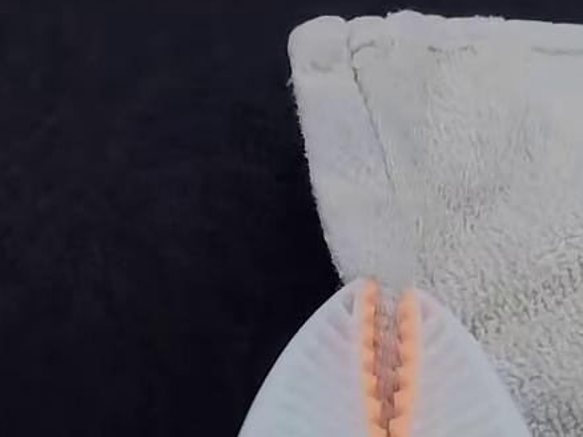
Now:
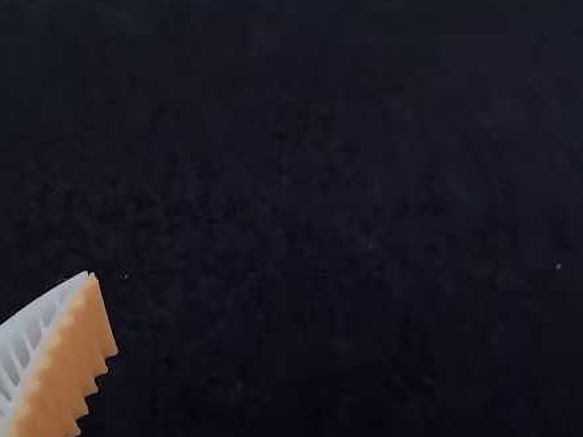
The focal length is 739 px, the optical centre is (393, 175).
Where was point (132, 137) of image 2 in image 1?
out of view
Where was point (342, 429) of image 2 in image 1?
out of view
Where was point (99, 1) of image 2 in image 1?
out of view
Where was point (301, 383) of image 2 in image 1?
out of view
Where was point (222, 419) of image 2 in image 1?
out of view
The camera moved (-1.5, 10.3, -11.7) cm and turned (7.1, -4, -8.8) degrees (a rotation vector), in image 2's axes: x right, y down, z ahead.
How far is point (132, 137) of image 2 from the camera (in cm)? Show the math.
Match in image 1: out of view, so can't triangulate
Estimated depth ≈ 22.9 cm
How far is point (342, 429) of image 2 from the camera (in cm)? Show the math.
Match in image 1: out of view, so can't triangulate
Estimated depth ≈ 18.6 cm
